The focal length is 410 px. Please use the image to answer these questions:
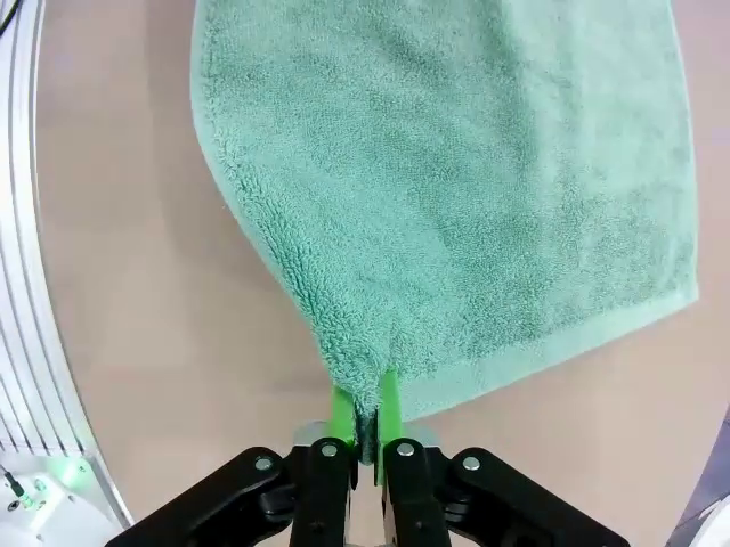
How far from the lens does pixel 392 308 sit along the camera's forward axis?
0.19 meters

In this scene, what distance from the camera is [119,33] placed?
166mm

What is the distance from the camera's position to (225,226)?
203mm

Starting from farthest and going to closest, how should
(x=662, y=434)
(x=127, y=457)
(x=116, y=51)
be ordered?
(x=662, y=434), (x=127, y=457), (x=116, y=51)

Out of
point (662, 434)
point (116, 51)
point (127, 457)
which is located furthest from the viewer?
point (662, 434)

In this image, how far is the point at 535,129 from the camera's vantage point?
0.636 ft

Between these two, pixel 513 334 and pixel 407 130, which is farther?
pixel 513 334

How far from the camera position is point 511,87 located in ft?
0.61

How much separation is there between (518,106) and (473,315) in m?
0.11

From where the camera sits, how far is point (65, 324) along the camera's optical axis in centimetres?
20.0

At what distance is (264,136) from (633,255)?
22.6cm

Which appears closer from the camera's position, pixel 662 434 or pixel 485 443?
pixel 485 443

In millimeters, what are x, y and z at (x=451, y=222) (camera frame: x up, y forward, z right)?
(29, 197, 41)

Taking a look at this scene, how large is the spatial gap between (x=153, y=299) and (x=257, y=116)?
0.11m

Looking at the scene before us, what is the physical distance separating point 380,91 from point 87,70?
16.3 centimetres

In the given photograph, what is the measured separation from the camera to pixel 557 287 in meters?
0.22

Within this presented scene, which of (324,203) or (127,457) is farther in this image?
(127,457)

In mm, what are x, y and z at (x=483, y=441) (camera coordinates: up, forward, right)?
(-110, 262, 79)

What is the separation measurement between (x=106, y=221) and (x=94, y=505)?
402 millimetres

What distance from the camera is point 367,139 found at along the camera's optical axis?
0.593 ft

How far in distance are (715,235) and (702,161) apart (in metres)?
0.07

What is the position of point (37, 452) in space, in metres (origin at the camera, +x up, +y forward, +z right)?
(-0.210, 0.356, -0.405)

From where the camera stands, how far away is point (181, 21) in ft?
0.56
